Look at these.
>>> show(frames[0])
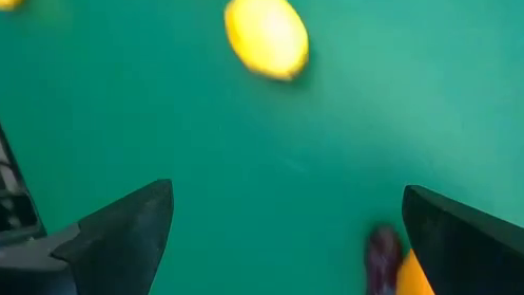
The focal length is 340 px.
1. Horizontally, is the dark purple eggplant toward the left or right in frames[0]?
Right.
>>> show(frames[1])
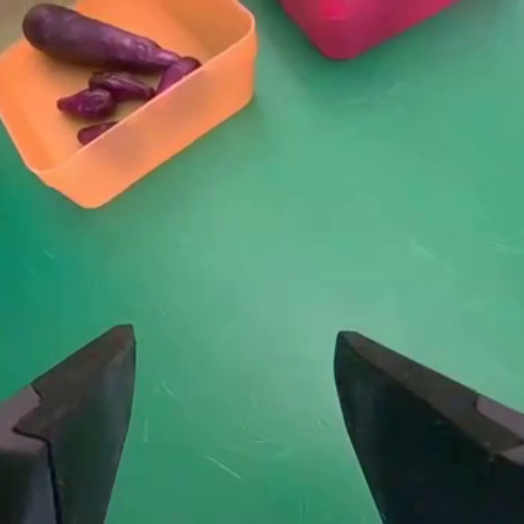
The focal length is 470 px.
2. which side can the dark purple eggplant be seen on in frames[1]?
Left.
